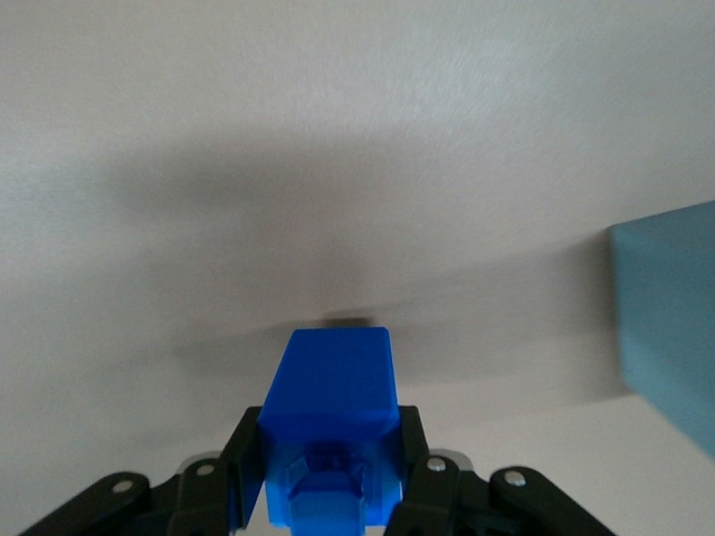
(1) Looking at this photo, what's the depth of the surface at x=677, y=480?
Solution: about 10.1 inches
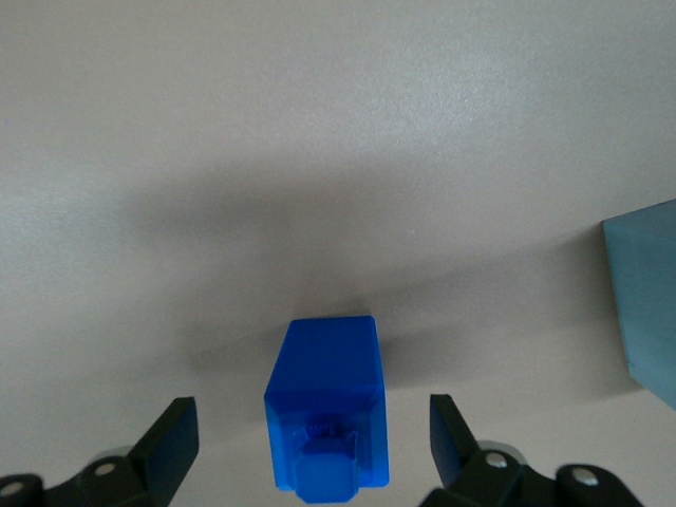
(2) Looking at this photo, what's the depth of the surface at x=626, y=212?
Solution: about 7.8 inches
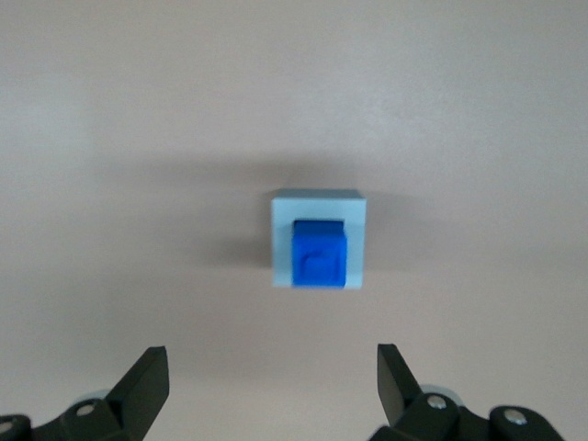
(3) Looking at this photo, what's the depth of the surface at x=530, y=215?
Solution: about 16.6 inches
